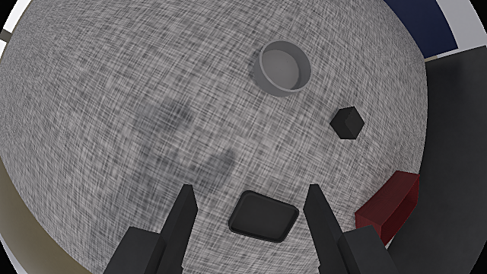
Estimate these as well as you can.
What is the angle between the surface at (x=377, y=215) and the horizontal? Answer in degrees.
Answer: 90
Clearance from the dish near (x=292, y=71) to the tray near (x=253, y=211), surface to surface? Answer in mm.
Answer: 132
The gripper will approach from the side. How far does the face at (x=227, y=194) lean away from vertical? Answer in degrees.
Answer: 90
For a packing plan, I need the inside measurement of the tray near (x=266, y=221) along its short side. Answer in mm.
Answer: 58
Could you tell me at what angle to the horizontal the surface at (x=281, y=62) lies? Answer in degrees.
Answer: 0
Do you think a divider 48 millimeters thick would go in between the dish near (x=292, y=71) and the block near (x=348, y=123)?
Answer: yes
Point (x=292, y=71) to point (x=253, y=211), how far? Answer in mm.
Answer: 207
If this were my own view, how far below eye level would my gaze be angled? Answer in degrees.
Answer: 80
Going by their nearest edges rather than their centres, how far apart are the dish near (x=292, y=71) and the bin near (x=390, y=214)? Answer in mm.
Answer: 263
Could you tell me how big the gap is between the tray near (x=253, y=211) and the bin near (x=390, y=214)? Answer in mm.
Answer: 149
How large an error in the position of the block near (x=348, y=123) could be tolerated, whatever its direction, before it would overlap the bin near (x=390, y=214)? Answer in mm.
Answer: 161
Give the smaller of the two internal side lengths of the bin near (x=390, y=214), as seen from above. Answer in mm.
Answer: 84
